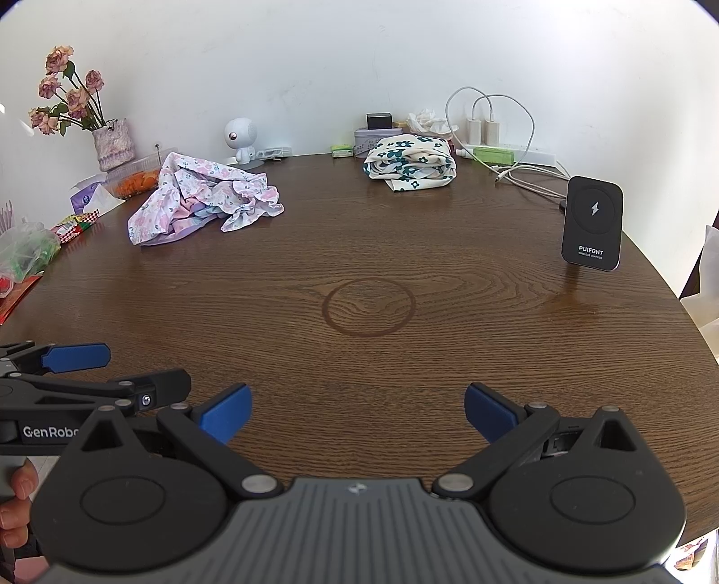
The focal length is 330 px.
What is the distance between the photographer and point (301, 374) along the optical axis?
227mm

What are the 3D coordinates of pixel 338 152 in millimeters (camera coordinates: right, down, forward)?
(-49, -348, 713)

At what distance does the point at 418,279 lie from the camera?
305mm

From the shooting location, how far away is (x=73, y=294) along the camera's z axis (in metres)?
0.362

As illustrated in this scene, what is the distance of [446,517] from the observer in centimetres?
4.6

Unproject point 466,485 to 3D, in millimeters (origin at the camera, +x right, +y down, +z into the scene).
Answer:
(20, 34, 55)

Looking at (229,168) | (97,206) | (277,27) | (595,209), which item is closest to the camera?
(595,209)

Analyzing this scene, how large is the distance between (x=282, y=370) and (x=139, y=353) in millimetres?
148

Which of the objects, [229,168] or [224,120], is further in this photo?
[224,120]

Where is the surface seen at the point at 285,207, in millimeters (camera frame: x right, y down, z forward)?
(-114, -149, 490)

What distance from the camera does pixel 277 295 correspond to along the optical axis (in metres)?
0.305

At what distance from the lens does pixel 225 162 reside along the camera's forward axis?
0.833 m

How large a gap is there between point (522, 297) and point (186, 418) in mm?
274

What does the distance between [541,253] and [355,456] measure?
290 millimetres

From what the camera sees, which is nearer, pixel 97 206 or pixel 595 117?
pixel 595 117

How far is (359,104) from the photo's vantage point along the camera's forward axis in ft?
2.319

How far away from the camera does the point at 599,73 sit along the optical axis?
0.549 metres

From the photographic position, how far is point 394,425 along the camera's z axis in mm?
190

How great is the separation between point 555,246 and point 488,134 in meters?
0.517

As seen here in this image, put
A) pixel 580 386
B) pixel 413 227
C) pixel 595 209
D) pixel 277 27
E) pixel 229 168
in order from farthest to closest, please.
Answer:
pixel 277 27 > pixel 229 168 > pixel 413 227 > pixel 595 209 > pixel 580 386

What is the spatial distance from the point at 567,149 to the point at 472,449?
2.915 ft

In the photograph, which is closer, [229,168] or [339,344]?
[339,344]

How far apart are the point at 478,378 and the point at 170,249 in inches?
16.82
